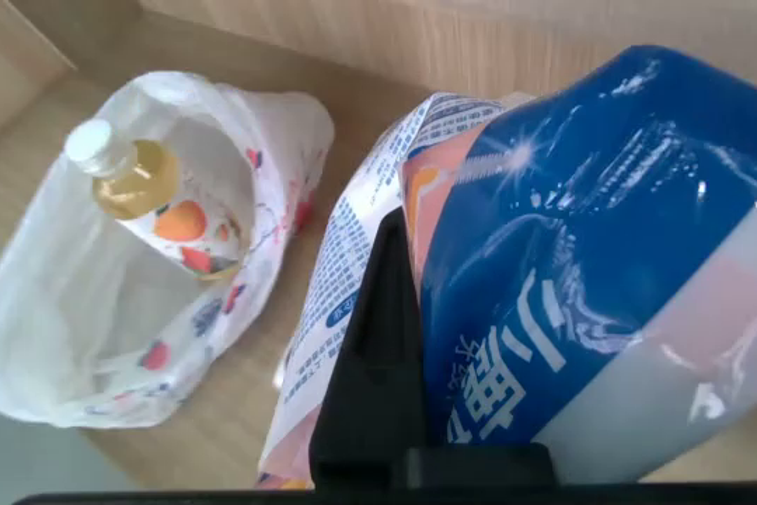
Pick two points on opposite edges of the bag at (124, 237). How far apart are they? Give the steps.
Real size ≈ 22.2 cm
Endpoints: (39, 190), (258, 312)
Size in pixels = sqrt((258 - 39)^2 + (312 - 190)^2) = 251 px
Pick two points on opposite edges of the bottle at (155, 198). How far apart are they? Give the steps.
Real size ≈ 6.3 cm
Endpoints: (132, 230), (180, 167)
Size in pixels = sqrt((180 - 132)^2 + (230 - 167)^2) = 79 px
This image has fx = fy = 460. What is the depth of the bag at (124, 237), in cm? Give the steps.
Depth = focal length * real size / size in pixels = 460 * 22.2 / 251 = 40.7 cm
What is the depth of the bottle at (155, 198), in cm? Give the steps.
Depth = focal length * real size / size in pixels = 460 * 6.3 / 79 = 36.7 cm
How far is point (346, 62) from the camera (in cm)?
55.3
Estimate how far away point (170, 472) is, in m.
0.377
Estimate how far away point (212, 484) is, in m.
0.366
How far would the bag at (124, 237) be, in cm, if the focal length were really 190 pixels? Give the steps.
Depth = focal length * real size / size in pixels = 190 * 22.2 / 251 = 16.8 cm
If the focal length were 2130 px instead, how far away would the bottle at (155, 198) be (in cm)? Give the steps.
Depth = focal length * real size / size in pixels = 2130 * 6.3 / 79 = 169.9 cm
